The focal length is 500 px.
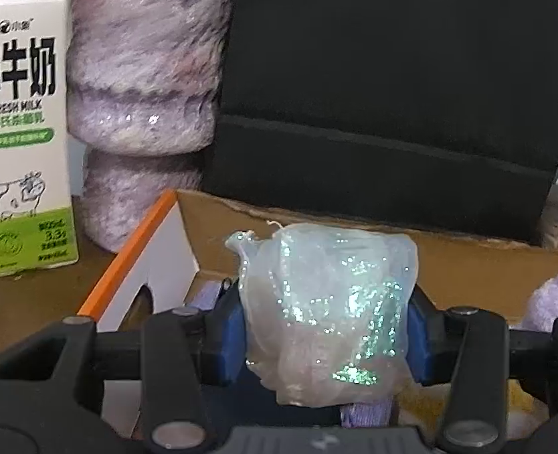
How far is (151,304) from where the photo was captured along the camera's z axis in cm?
29.4

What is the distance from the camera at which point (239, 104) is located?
1.092 feet

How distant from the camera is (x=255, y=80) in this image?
0.325 m

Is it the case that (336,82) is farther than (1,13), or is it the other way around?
(336,82)

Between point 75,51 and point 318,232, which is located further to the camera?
point 75,51

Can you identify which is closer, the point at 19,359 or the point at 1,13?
the point at 19,359

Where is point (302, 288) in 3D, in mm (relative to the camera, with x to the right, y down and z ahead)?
(6, 16, 132)

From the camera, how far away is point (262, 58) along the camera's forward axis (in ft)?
1.045

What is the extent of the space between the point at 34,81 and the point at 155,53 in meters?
0.084

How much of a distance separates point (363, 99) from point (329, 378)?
0.239 meters

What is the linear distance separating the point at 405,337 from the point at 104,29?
10.69 inches

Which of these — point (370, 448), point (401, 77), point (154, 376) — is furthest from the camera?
point (401, 77)

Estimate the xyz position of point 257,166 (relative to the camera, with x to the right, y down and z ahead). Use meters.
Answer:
(-0.015, -0.042, 0.349)

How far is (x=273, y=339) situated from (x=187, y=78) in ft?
0.781

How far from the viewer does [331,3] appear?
29.9 centimetres

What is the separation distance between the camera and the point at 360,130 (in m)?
0.336

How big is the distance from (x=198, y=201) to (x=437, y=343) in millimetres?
263

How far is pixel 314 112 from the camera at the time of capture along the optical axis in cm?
33.3

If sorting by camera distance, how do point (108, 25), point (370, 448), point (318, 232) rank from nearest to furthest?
point (370, 448), point (318, 232), point (108, 25)

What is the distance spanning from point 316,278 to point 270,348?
0.022m

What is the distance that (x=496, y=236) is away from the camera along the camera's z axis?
0.358 metres

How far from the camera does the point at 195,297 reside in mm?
343

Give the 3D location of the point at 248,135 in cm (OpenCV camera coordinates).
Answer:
(-2.1, -6.3, 34.1)
